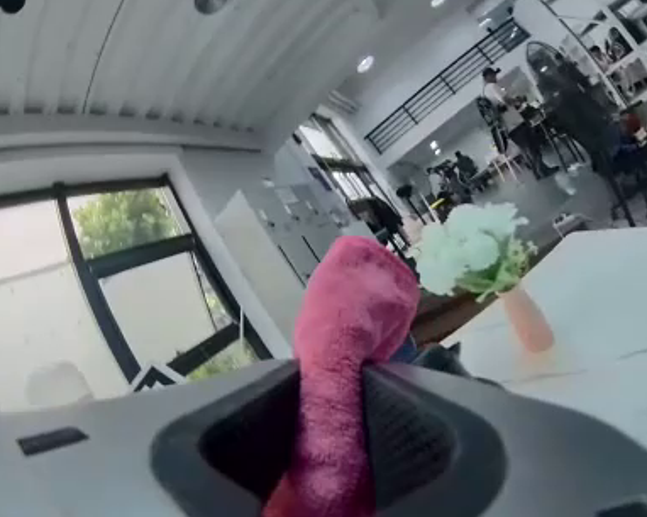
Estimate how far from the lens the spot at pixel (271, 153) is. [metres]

2.98 meters.

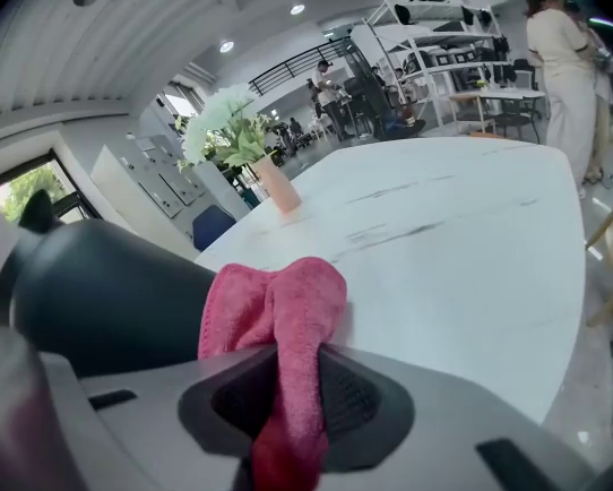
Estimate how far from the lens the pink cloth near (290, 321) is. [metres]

0.10 meters.

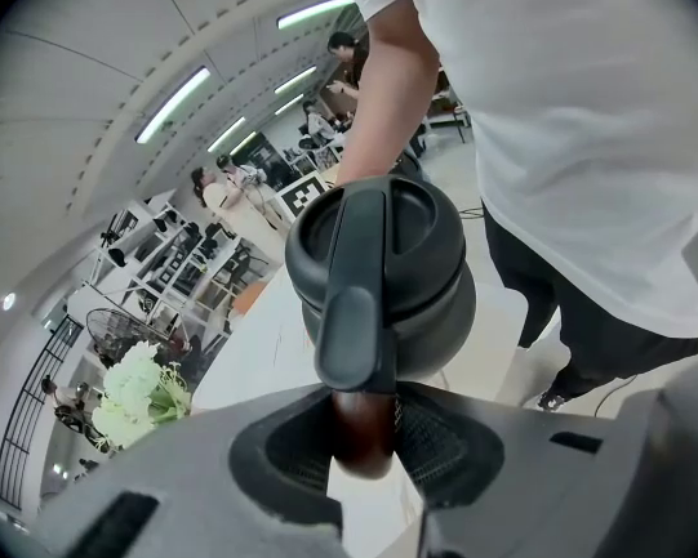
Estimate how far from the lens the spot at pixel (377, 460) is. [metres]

0.07 meters.

